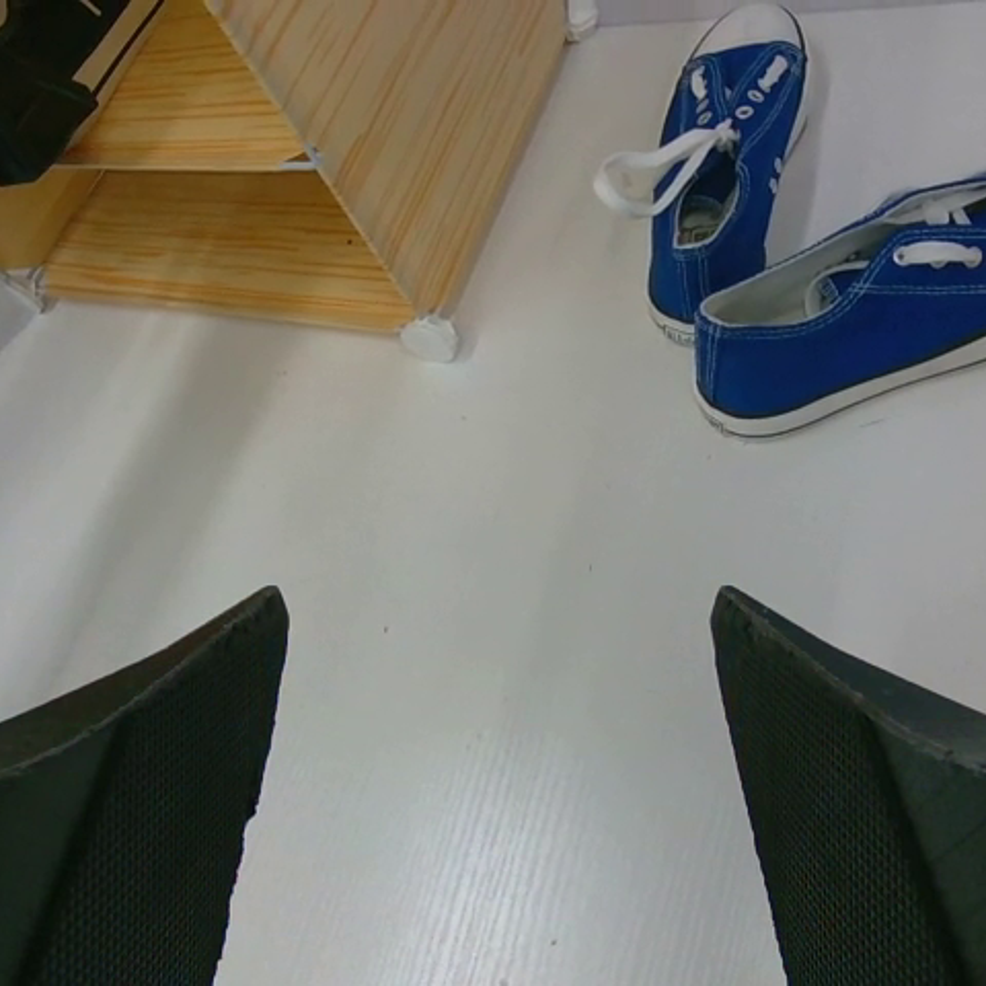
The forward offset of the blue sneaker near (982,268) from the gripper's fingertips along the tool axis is 250 mm.
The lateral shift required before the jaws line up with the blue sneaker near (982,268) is 234 mm right.
